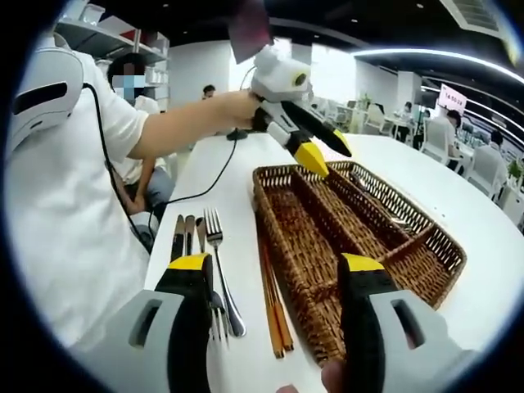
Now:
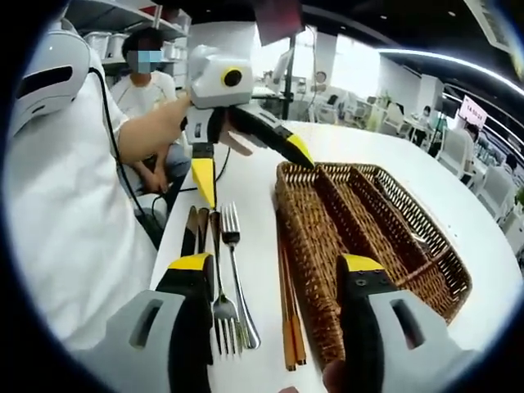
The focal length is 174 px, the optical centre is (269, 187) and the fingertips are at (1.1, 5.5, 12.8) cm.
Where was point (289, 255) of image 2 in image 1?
[268, 247]
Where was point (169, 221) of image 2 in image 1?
[159, 230]
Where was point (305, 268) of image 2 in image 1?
[284, 257]
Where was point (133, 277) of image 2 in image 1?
[130, 281]
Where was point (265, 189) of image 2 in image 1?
[244, 194]
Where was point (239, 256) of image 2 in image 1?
[222, 254]
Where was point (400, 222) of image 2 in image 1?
[379, 209]
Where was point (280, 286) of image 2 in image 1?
[261, 276]
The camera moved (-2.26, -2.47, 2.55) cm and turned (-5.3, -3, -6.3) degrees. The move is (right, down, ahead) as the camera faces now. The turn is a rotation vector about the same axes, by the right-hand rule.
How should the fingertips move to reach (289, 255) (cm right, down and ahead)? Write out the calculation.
Match in image 1: (268, 247)
Lens distortion: small
Corrected for the turn = (268, 247) rotated by (5.3, 3, 6.3) degrees = (271, 230)
Parallax in y = 230 - 255 = -25 px
Pixels from centre = 230 - 187 = 43 px
Depth = (focal length * move down - pixels from centre * move ahead) / parallax = (174 * (-2.47) - 43 * 2.55) / (-25) = (-429.78 - 109.65) / (-25) = -539.43 / (-25) = 21.6 cm
Right of the camera ~ 2.6 cm
Down from the camera ~ 9.0 cm
From the fingertips = (right, down, depth) - fingertips = (2.6, 9.0, 21.6) - (1.1, 5.5, 12.8) = (1.5, 3.5, 8.8) cm
Between the fingers? no
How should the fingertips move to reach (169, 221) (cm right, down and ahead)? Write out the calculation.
Match in image 1: (159, 230)
Lens distortion: large, but it mostly cancels out here
Corrected for the turn = (159, 230) rotated by (5.3, 3, 6.3) degrees = (170, 201)
Parallax in y = 201 - 221 = -20 px
Pixels from centre = 201 - 187 = 14 px
Depth = (focal length * move down - pixels from centre * move ahead) / parallax = (174 * (-2.47) - 14 * 2.55) / (-20) = (-429.78 - 35.7) / (-20) = -465.48 / (-20) = 23.3 cm
Right of the camera ~ -15.6 cm
Down from the camera ~ 5.4 cm
From the fingertips = (right, down, depth) - fingertips = (-15.6, 5.4, 23.3) - (1.1, 5.5, 12.8) = (-16.7, -0.1, 10.5) cm
Between the fingers? no
